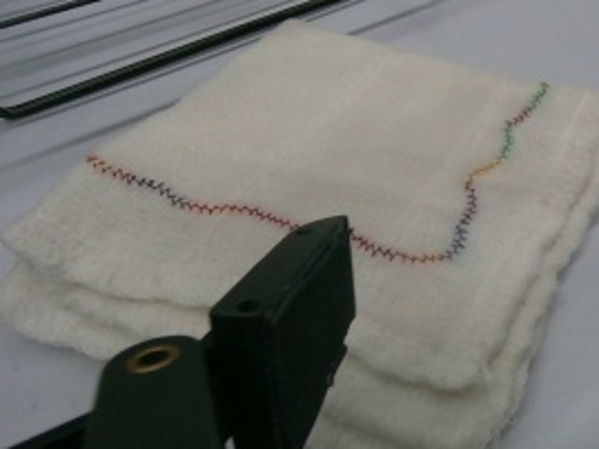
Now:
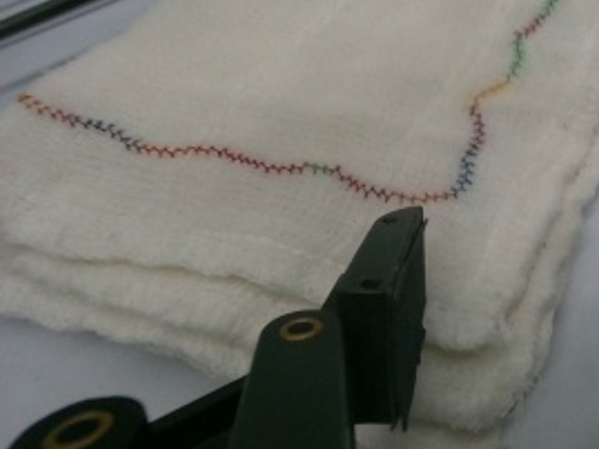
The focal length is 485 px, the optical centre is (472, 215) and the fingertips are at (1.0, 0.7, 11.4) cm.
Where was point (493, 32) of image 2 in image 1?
[487, 120]
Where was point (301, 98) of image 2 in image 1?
[320, 167]
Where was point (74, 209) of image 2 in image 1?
[124, 254]
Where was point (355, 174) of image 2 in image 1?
[365, 235]
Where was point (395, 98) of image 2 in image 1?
[402, 172]
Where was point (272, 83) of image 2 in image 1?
[296, 153]
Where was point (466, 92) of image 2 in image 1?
[463, 169]
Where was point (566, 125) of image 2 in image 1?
[546, 201]
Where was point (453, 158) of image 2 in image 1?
[449, 226]
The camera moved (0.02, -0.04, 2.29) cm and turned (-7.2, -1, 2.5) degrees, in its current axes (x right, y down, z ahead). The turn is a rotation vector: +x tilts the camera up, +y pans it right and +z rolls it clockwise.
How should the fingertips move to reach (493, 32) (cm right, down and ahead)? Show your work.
In image 1: (487, 120)
Lens distortion: small
With the camera's turn undone = (487, 120) rotated by (7.2, 1, -2.5) degrees = (490, 54)
Disparity in y = 54 - 32 = 22 px
Pixels from centre = 54 - 215 = -161 px
Depth = (focal length * move down - pixels from centre * move ahead) / disparity = (485 * (-0.04) - (-161) * 2.29) / 22 = (-19.4 - (-368.69)) / 22 = 349.29 / 22 = 15.9 cm
Right of the camera = (x - centre x) * depth / focal length = (493 - 472) * 15.9 / 485 = 0.7 cm
Down from the camera = (y - centre y) * depth / focal length = (32 - 215) * 15.9 / 485 = -6.0 cm
From the fingertips = (right, down, depth) - fingertips = (0.7, -6.0, 15.9) - (1.0, 0.7, 11.4) = (-0.3, -6.7, 4.5) cm
Is that point where the fingertips would close? no
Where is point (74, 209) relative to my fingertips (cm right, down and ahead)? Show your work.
In image 1: (124, 254)
Lens distortion: small
With the camera's turn undone = (124, 254) rotated by (7.2, 1, -2.5) degrees = (139, 208)
Disparity in x = 139 - 74 = 65 px
Pixels from centre = 139 - 472 = -333 px
Depth = (focal length * move right - pixels from centre * move ahead) / disparity = (485 * 0.02 - (-333) * 2.29) / 65 = (9.7 - (-762.57)) / 65 = 772.27 / 65 = 11.9 cm
Right of the camera = (x - centre x) * depth / focal length = (74 - 472) * 11.9 / 485 = -9.8 cm
Down from the camera = (y - centre y) * depth / focal length = (209 - 215) * 11.9 / 485 = -0.1 cm
From the fingertips = (right, down, depth) - fingertips = (-9.8, -0.1, 11.9) - (1.0, 0.7, 11.4) = (-10.8, -0.8, 0.5) cm
Is that point where the fingertips would close? no
